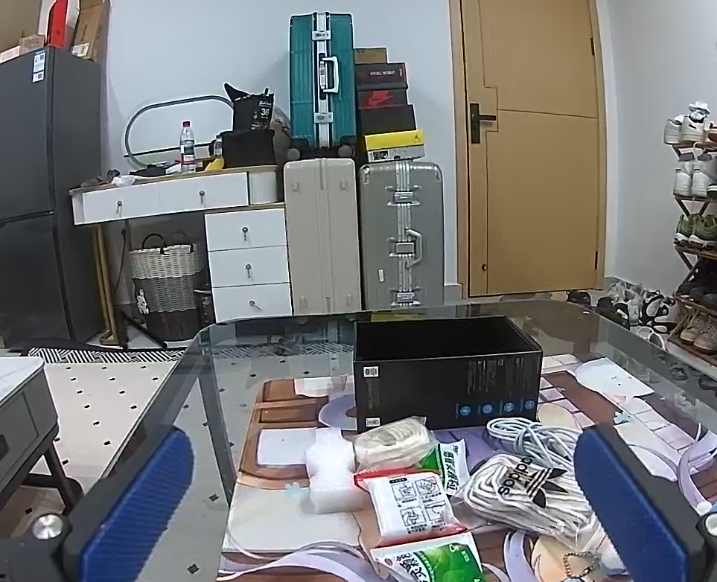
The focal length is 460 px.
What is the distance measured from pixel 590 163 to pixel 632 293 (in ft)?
2.862

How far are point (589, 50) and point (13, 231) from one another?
10.478 ft

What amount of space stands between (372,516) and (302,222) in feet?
5.304

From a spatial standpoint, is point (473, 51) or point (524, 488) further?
point (473, 51)

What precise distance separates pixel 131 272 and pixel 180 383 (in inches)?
66.23

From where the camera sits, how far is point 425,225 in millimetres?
1838

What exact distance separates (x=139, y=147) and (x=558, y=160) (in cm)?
226.1

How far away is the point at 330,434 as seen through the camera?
1.221 ft

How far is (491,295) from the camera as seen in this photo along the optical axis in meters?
2.466

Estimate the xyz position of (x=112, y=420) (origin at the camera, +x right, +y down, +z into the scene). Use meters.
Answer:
(-0.784, 0.403, 1.257)

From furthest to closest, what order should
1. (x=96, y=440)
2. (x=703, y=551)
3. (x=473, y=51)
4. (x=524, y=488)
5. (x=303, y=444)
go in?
(x=473, y=51) > (x=96, y=440) > (x=303, y=444) > (x=524, y=488) > (x=703, y=551)

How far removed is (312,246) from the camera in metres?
1.863

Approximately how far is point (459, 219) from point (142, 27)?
2.052 meters

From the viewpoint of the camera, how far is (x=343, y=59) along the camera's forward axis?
5.708ft

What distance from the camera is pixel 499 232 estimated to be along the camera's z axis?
2390mm

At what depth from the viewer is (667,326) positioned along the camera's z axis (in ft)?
5.522

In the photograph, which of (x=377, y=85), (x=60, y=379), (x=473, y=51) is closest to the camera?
(x=60, y=379)

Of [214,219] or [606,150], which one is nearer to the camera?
[214,219]

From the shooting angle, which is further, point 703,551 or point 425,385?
point 425,385

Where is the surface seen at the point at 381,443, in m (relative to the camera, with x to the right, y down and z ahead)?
(0.016, 0.110, 0.319)

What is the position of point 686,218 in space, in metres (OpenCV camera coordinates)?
(1.320, -0.300, 1.491)

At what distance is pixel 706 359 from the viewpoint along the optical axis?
140.0 cm

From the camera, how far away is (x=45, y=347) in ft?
6.032
